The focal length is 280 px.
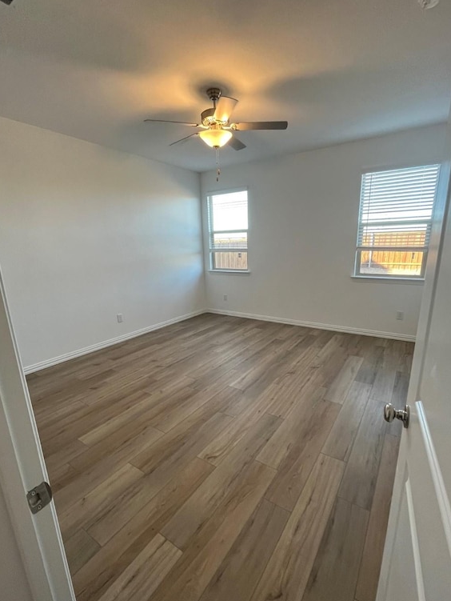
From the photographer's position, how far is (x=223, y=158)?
4.33 m

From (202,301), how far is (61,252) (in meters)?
2.75

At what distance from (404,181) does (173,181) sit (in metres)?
3.36

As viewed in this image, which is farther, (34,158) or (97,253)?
(97,253)

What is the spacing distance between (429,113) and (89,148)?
384 cm

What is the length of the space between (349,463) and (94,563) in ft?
4.95

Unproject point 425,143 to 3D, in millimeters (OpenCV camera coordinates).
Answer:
(2378, -1842, 3364)

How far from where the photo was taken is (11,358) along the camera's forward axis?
522 millimetres

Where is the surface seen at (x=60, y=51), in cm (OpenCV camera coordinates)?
(-108, -162, 193)

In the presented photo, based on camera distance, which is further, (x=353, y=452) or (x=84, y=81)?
(x=84, y=81)

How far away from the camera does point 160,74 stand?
216cm

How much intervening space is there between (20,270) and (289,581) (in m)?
3.52

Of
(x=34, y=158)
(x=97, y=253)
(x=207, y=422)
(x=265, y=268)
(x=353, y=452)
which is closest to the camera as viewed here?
(x=353, y=452)

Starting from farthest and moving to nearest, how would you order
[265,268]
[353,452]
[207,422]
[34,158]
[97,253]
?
[265,268] → [97,253] → [34,158] → [207,422] → [353,452]

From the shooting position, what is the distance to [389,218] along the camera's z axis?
12.2ft

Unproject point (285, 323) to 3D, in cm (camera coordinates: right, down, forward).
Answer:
(104, 42, 474)

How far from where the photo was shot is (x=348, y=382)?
274 centimetres

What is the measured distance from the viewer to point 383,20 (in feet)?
5.57

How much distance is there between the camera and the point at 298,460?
1.77 metres

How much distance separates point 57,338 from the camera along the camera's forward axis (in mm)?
3449

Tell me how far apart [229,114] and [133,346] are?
301cm

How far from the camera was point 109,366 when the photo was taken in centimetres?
330

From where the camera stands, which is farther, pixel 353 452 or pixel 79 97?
pixel 79 97
